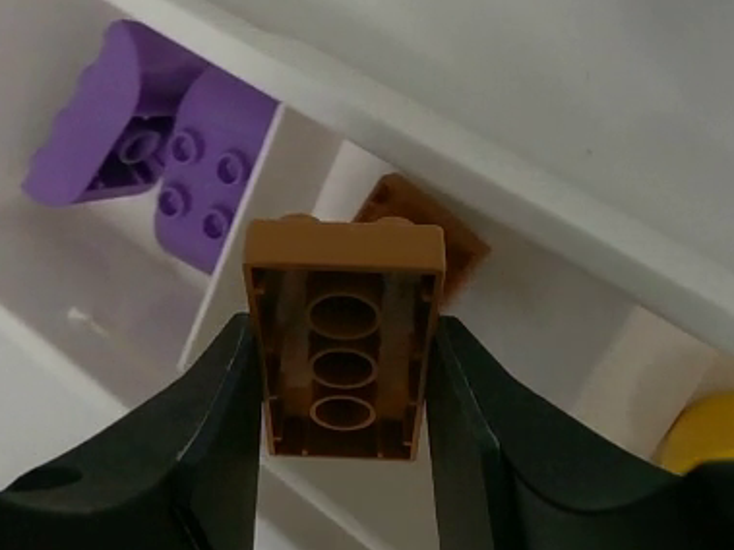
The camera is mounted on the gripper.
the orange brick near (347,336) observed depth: 13.2cm
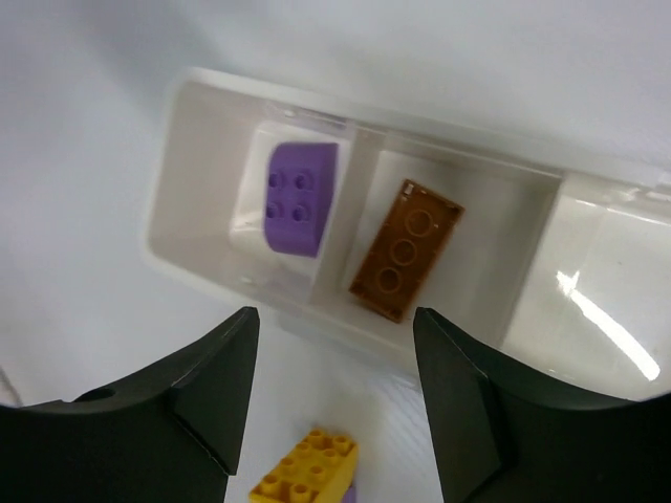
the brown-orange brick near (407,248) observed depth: 20.1cm
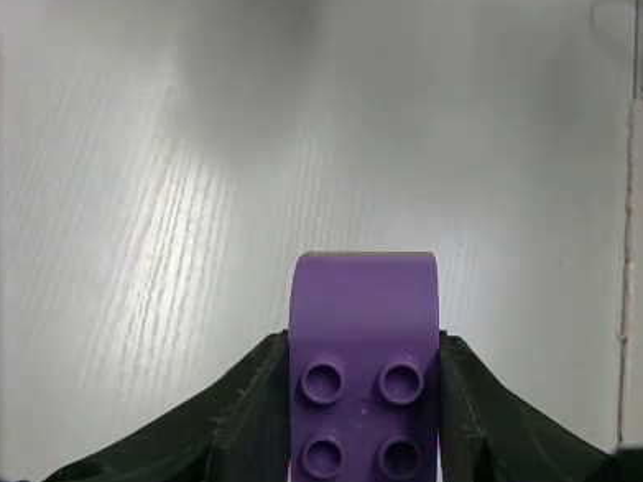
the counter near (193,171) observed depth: 36.5cm
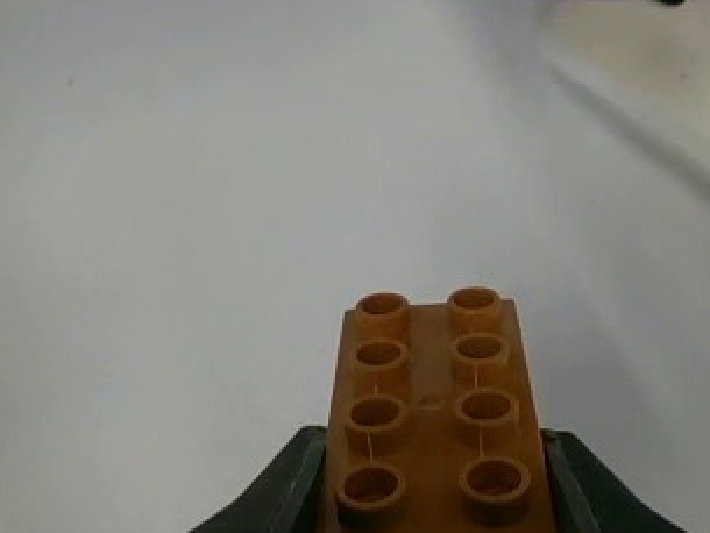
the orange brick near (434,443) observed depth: 13.0cm
